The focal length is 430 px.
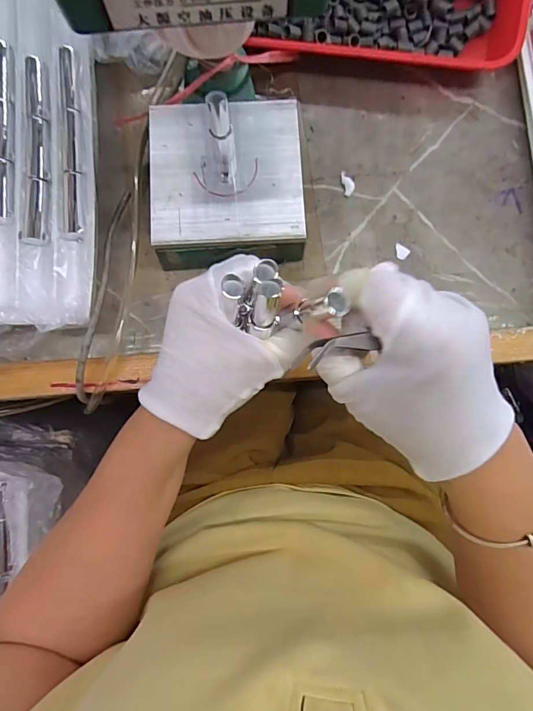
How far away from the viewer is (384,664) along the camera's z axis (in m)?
0.20

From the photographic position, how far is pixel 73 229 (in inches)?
13.18

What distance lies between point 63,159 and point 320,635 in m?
0.37

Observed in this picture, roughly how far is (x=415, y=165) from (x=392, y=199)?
0.132ft

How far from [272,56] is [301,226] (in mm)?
169

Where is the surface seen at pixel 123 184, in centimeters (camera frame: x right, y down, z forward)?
(-12.9, -15.4, 38.7)

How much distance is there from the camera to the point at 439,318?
193 millimetres

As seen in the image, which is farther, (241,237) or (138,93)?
(138,93)

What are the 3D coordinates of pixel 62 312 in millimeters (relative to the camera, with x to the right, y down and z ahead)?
(-156, -33, 328)

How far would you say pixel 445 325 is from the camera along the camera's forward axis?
0.627ft

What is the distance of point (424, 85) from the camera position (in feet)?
1.35

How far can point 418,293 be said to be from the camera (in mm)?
202

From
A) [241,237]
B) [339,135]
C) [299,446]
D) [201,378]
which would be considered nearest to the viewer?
[201,378]

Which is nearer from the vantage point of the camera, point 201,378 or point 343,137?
point 201,378

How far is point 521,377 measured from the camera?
2.331ft

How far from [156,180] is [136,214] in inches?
1.46

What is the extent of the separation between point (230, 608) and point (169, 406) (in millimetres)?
118

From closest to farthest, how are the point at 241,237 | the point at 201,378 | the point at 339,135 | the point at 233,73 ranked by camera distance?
the point at 201,378, the point at 241,237, the point at 233,73, the point at 339,135

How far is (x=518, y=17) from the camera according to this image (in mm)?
377

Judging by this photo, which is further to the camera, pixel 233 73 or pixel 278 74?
pixel 278 74

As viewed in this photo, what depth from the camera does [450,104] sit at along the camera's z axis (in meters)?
0.40

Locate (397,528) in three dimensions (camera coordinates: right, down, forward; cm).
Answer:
(10.9, 14.3, 35.6)

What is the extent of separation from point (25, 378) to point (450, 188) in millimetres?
402
